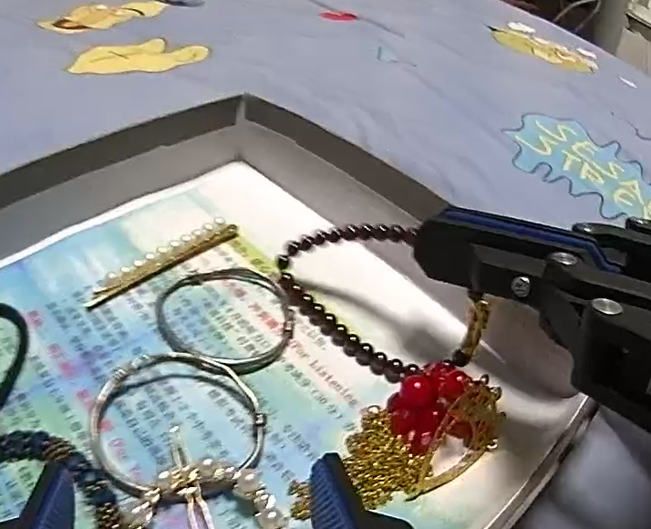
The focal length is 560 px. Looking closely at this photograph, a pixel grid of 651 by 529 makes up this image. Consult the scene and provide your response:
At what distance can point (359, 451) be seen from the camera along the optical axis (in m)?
0.154

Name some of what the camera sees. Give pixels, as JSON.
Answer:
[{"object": "dark red bead bracelet", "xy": [323, 316]}]

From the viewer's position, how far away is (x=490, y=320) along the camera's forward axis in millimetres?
193

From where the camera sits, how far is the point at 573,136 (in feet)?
1.260

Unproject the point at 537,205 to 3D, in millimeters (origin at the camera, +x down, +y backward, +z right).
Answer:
(-34, -292, 117)

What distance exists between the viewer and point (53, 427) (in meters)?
0.144

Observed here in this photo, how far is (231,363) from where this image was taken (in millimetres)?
172

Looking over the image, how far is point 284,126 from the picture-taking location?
238 mm

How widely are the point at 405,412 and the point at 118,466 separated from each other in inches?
3.25

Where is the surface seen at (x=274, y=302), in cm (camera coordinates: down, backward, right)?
(1.3, -19.6, -1.8)

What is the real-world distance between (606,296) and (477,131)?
0.251m

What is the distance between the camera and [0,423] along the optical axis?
0.463 ft

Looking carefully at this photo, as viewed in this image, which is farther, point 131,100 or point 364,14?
point 364,14

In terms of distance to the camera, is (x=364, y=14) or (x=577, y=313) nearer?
(x=577, y=313)

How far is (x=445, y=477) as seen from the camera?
0.149 meters

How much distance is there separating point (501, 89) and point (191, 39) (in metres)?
0.248

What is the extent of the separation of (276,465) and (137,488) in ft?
0.128

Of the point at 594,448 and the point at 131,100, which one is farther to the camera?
the point at 131,100
